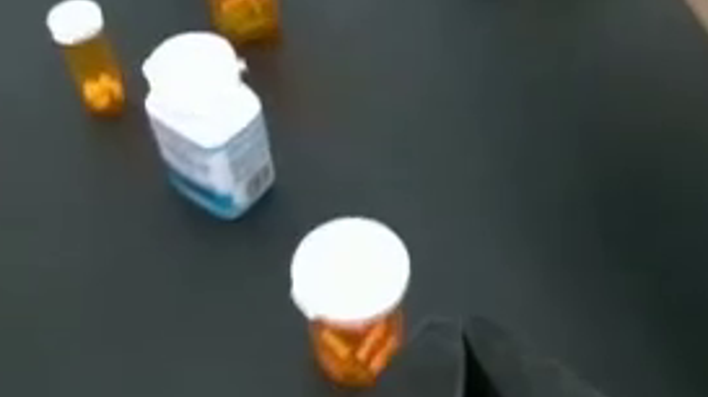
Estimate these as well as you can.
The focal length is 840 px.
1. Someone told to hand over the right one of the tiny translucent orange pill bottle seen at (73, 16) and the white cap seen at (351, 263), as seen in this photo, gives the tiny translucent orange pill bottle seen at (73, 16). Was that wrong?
Yes.
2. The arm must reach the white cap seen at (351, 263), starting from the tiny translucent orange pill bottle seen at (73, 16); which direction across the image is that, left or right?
Right.
